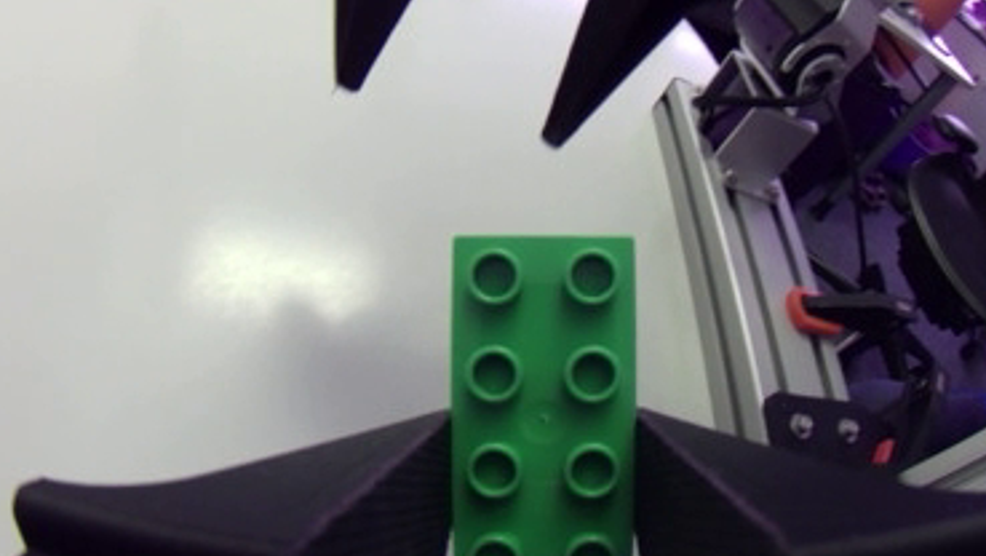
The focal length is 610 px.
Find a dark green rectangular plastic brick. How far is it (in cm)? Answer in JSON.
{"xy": [546, 298], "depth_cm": 10.5}
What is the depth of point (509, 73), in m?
0.439
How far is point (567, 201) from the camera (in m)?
0.381
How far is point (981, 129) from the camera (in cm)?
237.4
